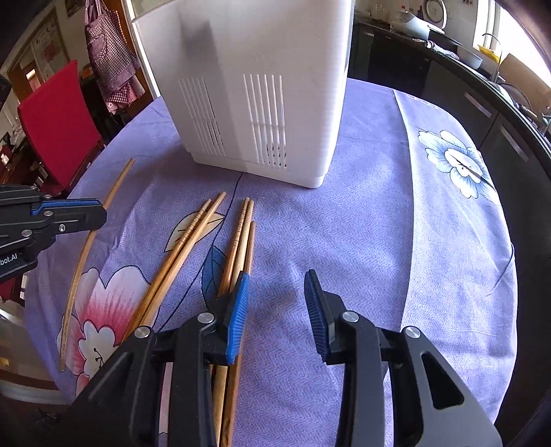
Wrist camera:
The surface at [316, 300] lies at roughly nine centimetres from the camera.
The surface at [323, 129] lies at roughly twelve centimetres from the camera.
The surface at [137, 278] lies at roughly fourteen centimetres from the camera.
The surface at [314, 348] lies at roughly eleven centimetres from the camera.
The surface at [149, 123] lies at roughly twenty-seven centimetres from the camera.
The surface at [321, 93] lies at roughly nine centimetres from the camera.
